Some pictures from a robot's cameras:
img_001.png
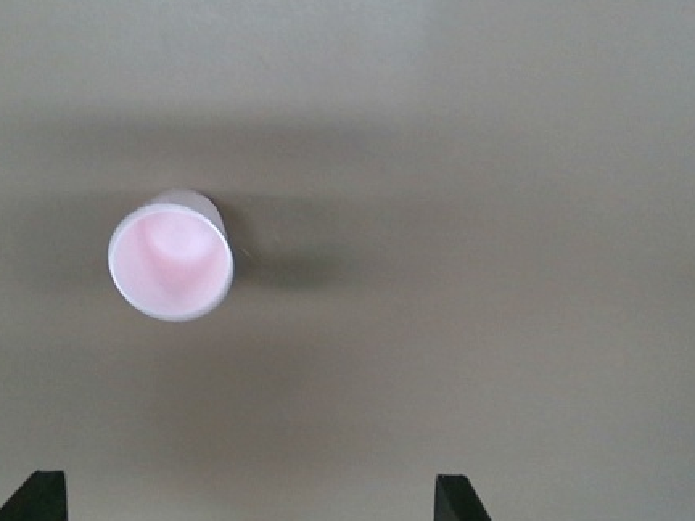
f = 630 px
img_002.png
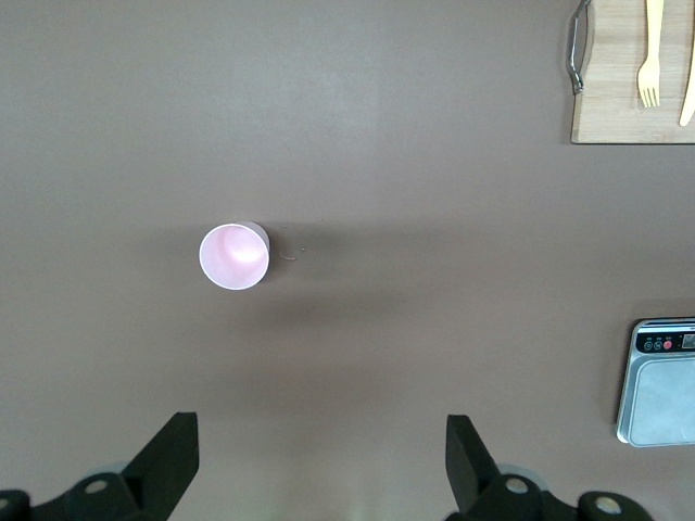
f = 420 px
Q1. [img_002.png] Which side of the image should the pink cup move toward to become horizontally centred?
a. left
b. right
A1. b. right

